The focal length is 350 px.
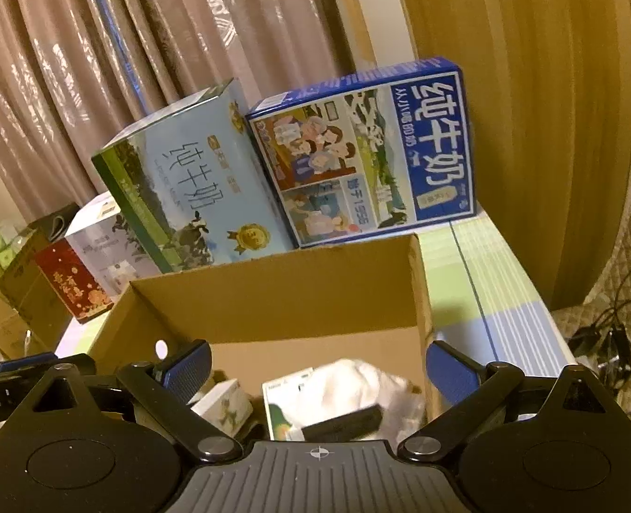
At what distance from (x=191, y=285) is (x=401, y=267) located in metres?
0.23

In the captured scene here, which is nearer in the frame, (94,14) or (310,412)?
(310,412)

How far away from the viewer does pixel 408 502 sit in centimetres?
4.3

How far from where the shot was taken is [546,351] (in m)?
0.30

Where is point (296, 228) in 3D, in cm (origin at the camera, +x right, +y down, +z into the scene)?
(-2.8, -4.2, 52.8)

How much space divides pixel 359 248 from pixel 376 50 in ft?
2.04

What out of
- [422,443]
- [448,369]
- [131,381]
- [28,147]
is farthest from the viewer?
[28,147]

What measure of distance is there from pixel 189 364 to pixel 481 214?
1.614 ft

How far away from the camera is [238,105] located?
42.0cm

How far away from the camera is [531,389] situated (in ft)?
0.24

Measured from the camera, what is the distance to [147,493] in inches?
1.61

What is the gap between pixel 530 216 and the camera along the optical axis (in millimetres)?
614

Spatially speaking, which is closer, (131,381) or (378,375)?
(131,381)

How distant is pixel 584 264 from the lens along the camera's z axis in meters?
0.70

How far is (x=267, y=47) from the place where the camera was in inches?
44.50

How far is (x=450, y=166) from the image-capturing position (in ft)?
1.46

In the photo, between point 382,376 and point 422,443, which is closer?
point 422,443

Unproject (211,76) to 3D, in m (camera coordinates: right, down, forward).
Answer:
(-0.400, -0.691, 1.184)

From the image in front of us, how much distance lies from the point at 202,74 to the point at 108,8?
51.1cm

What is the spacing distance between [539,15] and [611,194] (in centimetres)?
44.9

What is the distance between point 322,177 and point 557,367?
37.3 cm

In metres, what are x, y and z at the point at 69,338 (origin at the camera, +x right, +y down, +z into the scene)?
(-0.483, 0.159, 0.555)

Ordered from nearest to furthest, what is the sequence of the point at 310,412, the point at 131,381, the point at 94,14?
the point at 131,381 → the point at 310,412 → the point at 94,14
